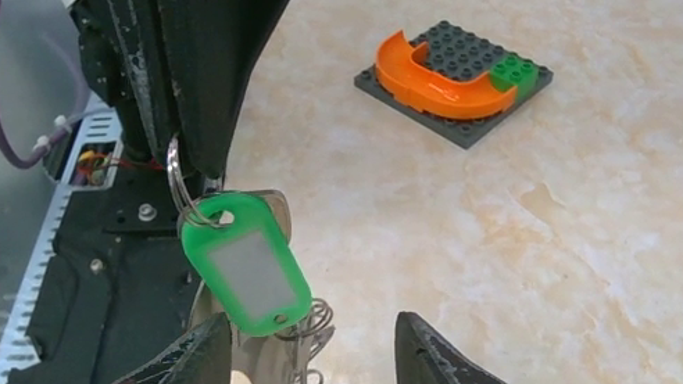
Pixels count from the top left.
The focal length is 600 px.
In camera terms, the target is the orange arch at pixel (449, 88): what left/right, up/down and forward/back move should the green-headed tag at pixel (247, 262) make to get there? (in millimeters) Positive means right and up and forward.
119, 135, 357
Would you say the green-headed tag is narrower than 10 millimetres?
nope
